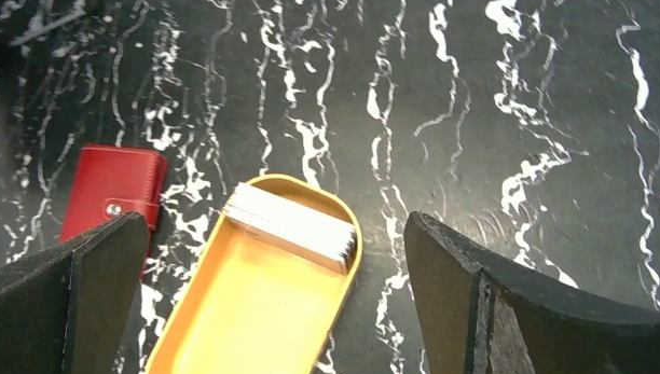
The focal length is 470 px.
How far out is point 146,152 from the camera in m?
0.368

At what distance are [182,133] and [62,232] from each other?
0.127 metres

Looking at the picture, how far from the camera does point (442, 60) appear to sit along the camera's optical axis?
0.383 metres

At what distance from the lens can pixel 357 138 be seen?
0.376 metres

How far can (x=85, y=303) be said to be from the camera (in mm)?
103

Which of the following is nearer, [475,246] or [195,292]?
[475,246]

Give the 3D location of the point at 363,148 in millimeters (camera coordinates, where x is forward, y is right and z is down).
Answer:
(374, 26, -31)

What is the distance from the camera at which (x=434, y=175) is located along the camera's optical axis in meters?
0.363

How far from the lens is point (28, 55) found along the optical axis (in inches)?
17.00

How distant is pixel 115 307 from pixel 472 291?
90 millimetres

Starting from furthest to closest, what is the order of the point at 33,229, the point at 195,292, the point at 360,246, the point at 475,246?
the point at 33,229, the point at 195,292, the point at 360,246, the point at 475,246

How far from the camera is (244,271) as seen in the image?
1.170 feet

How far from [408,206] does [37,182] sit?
0.324 m

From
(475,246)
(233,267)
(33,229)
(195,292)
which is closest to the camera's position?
(475,246)

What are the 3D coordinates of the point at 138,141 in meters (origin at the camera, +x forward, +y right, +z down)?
(0.397, -0.168, -0.040)

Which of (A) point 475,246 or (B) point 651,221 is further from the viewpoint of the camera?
(B) point 651,221

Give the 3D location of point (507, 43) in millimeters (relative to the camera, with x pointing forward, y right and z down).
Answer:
(381, 142, -115)

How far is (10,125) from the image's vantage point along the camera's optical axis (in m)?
0.416

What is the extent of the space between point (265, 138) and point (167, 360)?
18.4 cm

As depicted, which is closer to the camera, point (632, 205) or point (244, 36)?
point (632, 205)

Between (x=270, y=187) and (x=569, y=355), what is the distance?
0.287 metres

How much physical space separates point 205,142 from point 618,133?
1.047 feet

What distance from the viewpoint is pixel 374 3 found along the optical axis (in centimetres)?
40.2
